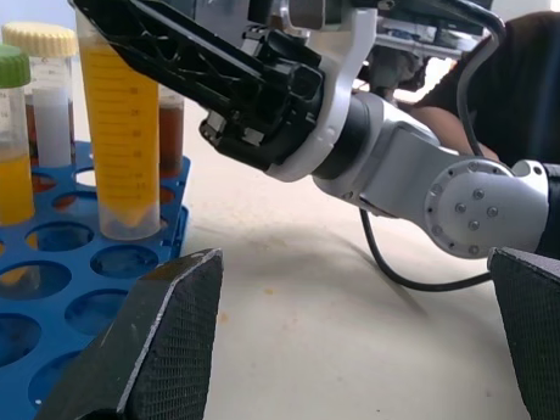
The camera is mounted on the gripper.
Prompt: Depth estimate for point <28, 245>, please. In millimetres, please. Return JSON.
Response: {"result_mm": 217}

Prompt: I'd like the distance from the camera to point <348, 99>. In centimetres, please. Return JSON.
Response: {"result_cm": 23.1}

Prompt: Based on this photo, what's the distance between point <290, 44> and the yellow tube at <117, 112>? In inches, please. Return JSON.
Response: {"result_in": 3.3}

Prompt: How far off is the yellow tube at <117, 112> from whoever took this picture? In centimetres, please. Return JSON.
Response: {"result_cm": 20.9}

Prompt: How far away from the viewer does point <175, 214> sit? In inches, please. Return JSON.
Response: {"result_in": 10.3}

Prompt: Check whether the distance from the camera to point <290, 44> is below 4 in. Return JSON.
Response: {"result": false}

